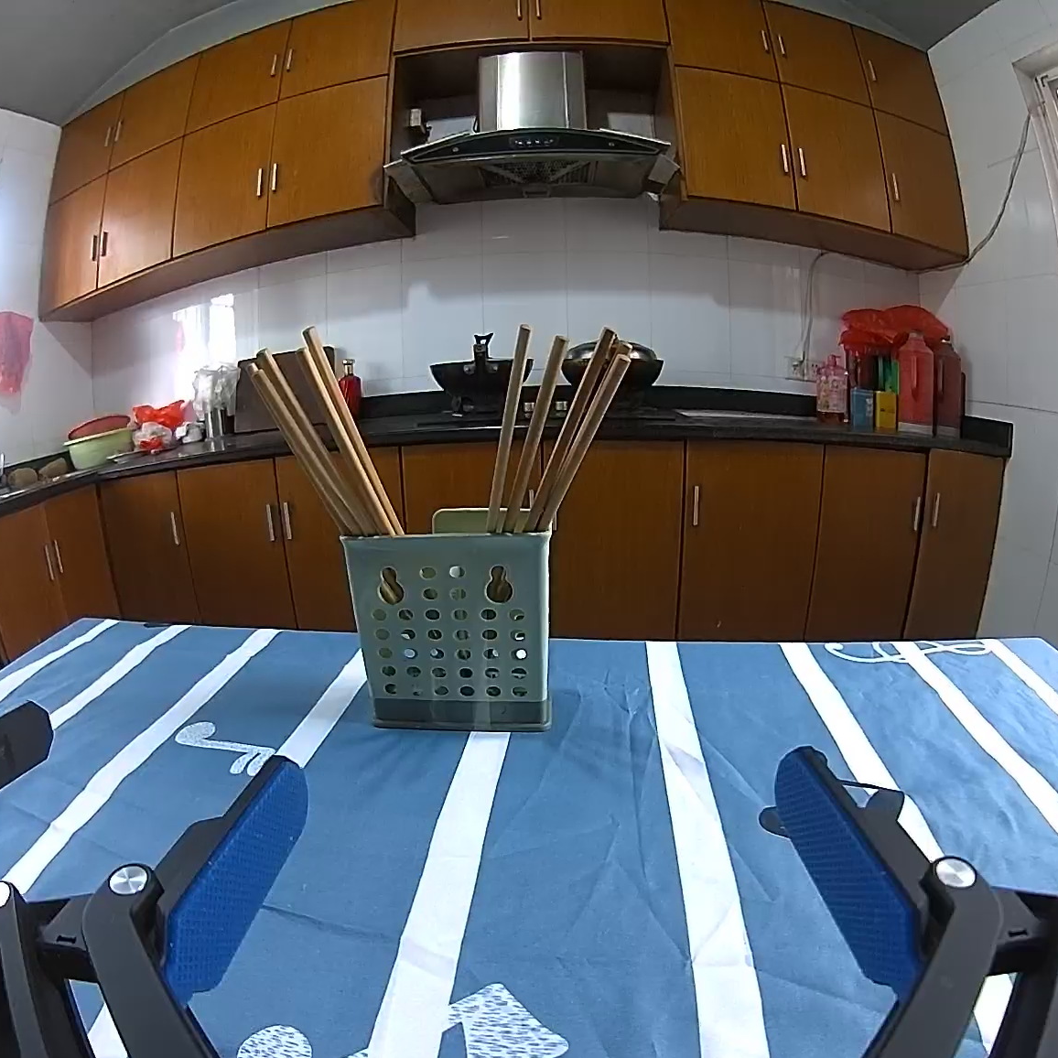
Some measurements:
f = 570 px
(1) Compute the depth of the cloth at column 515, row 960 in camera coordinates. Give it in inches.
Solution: 8.5 inches
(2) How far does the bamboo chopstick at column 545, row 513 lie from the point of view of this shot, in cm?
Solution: 33.4 centimeters
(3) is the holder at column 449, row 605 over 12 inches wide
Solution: no
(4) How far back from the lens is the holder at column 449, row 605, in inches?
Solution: 14.2 inches
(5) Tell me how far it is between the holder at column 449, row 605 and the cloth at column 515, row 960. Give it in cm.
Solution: 21.9 centimeters
